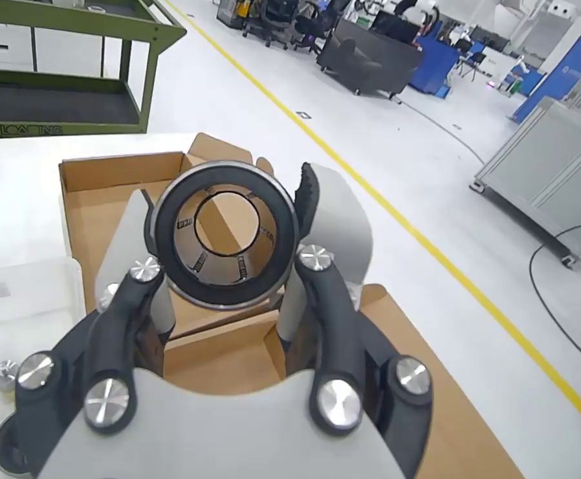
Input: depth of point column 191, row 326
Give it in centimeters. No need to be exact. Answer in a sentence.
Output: Point column 191, row 326 is at a depth of 36 centimeters.
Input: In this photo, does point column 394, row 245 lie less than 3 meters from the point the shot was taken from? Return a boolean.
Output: True
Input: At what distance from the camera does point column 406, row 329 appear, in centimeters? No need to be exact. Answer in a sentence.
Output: In this image, the depth of point column 406, row 329 is roughly 56 centimeters.
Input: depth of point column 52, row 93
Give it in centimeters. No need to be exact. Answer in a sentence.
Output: The depth of point column 52, row 93 is 90 centimeters.
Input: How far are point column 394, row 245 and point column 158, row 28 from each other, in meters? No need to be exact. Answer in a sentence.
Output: Measured in 3D, the distance from point column 394, row 245 to point column 158, row 28 is 1.53 meters.
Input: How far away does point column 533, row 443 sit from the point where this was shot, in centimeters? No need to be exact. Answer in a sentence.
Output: Measured from the camera, point column 533, row 443 is 132 centimeters away.
